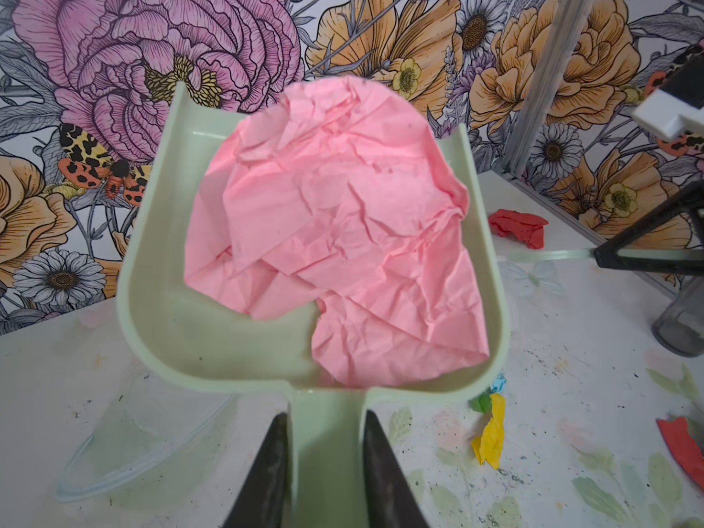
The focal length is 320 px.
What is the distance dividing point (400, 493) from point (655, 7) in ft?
2.629

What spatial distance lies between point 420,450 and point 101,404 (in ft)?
1.486

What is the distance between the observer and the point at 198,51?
0.413 metres

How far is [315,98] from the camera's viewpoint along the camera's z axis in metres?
0.126

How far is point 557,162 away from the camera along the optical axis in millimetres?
780

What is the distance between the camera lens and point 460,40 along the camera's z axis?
1.928 ft

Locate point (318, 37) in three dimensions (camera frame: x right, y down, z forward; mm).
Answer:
(-53, -322, 472)

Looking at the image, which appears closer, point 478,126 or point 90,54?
point 90,54

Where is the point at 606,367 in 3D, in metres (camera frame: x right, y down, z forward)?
(0.364, 0.138, 0.506)

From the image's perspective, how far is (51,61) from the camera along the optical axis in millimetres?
350

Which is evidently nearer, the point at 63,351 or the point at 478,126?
the point at 63,351

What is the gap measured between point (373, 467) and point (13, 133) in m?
0.569

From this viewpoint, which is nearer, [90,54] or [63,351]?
[90,54]

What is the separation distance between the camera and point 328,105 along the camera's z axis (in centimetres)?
12.7

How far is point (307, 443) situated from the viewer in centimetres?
8.2

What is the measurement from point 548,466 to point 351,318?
437 millimetres

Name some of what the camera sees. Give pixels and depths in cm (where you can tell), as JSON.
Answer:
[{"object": "pink paper wad", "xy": [340, 232], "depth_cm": 12.5}, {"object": "dustpan", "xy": [156, 292]}]

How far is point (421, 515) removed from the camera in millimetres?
65
